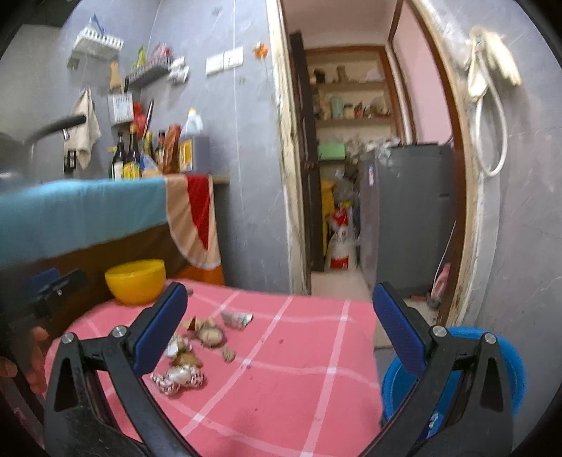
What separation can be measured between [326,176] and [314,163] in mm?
246

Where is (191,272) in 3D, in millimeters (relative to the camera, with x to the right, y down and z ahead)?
(-247, 141, 581)

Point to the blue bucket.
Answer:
(509,358)

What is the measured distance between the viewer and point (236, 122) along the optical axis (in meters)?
0.72

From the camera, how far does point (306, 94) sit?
1387 mm

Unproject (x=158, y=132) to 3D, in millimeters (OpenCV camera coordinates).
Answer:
(-504, -390, 761)

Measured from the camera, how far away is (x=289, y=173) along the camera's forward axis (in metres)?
0.71

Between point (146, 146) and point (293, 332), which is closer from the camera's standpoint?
point (293, 332)

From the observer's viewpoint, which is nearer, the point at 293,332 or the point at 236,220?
the point at 293,332

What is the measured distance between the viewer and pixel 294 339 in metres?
0.26

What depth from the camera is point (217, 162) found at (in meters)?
0.77

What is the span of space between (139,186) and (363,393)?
0.50 meters

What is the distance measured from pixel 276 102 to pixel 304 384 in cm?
76.8

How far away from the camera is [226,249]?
0.82 meters

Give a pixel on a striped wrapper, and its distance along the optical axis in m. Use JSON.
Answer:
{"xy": [179, 377], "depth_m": 0.161}

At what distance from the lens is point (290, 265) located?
0.77m

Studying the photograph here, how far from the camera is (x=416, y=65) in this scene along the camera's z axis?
3.252ft

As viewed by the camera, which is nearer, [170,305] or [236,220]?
[170,305]

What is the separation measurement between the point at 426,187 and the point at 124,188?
3.918ft
